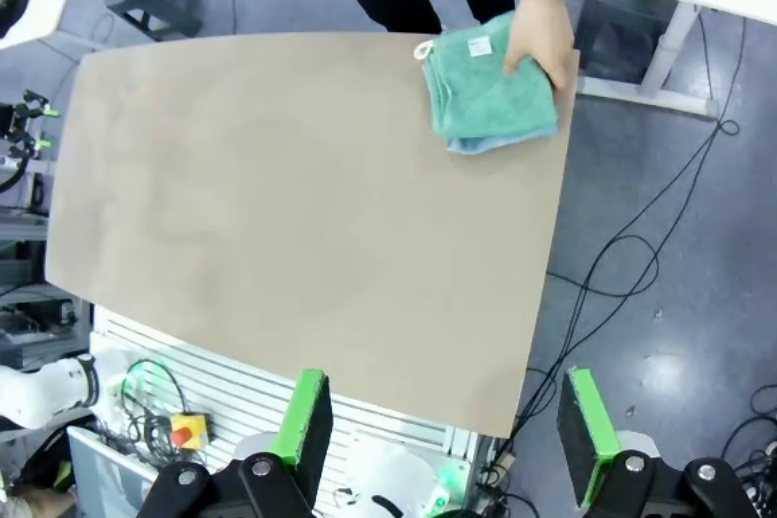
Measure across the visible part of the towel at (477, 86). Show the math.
Actual size ≈ 16.8 cm
Edges: (430, 99), (543, 70)
Size in the image = √((543 − 430)² + (99 − 70)²) = 117 px
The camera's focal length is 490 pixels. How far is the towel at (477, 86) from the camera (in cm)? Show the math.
Depth = focal length × actual size ÷ size in the image = 490 × 16.8 ÷ 117 = 70.4 cm
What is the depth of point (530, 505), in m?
1.556
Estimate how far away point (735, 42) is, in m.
1.351
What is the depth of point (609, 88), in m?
1.451
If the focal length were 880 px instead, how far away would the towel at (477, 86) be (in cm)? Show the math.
Depth = focal length × actual size ÷ size in the image = 880 × 16.8 ÷ 117 = 126.4 cm
